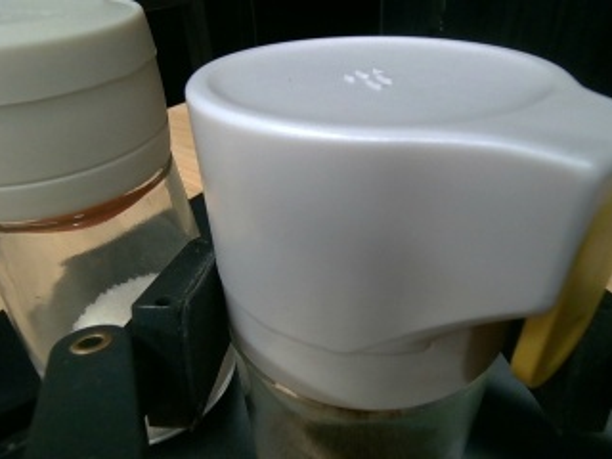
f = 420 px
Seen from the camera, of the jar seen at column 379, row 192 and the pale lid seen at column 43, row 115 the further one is the pale lid.
